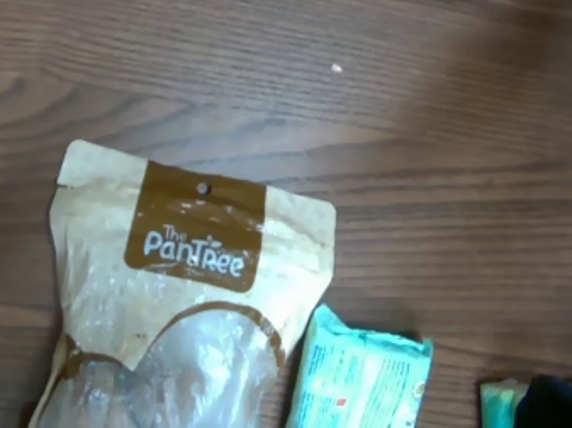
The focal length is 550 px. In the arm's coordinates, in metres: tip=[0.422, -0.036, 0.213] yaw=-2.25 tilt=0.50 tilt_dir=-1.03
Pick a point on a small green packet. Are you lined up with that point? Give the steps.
Small green packet: at (499, 394)
Spot straight below the gripper: (153, 281)
Offset right in the image ≈ 0.211 m
Offset up in the image ≈ -0.074 m
Image right, in the arm's axes = (cos(yaw), sin(yaw)) = (cos(-2.25), sin(-2.25)) = (-0.628, -0.778)
Image up, in the arm's axes = (-sin(yaw), cos(yaw)) = (0.778, -0.628)
Move = offset right × image right + offset up × image up = 0.211 × (-0.628, -0.778) + (-0.074) × (0.778, -0.628) = (-0.190, -0.118) m
Goal = tip + move = (0.422, -0.036) + (-0.190, -0.118) = (0.232, -0.154) m
Distance to move = √((-0.190)² + (-0.118)²) = 0.224 m
Lined up (within 0.02 m)? 0.224 ≥ 0.02, so no
